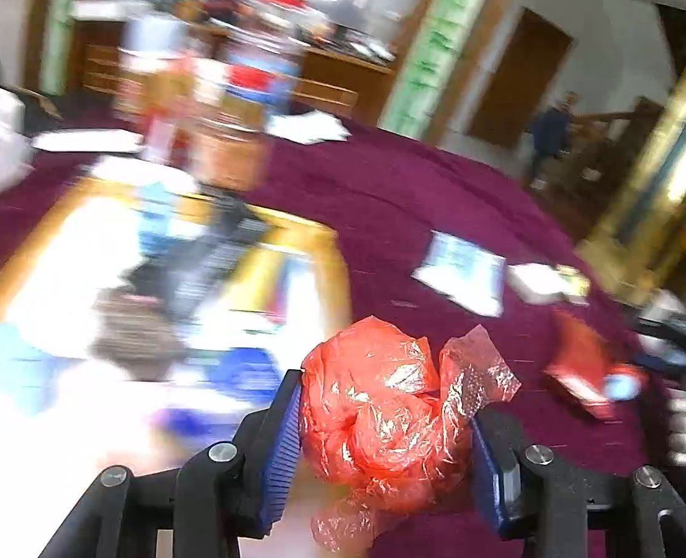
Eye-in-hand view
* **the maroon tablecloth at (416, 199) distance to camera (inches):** 22.9
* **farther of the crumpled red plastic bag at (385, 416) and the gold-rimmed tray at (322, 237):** gold-rimmed tray
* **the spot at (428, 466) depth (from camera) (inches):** 3.8
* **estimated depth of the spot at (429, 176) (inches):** 26.8
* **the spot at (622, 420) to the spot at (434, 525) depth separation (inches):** 4.8
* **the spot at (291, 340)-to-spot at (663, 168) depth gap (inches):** 52.0
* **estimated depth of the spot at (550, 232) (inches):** 27.0
